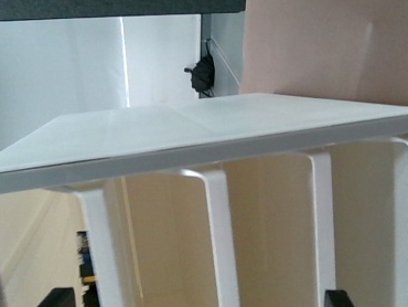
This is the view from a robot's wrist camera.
From the viewpoint of this photo, the surface at (85, 146) is 26.8 centimetres away.
From the viewpoint of this photo, the surface at (395, 46) is 31.9 centimetres away.
From the viewpoint of this photo, the surface at (351, 294) is 38.2 centimetres away.
From the viewpoint of this photo, the surface at (251, 51) is 65.8 centimetres away.
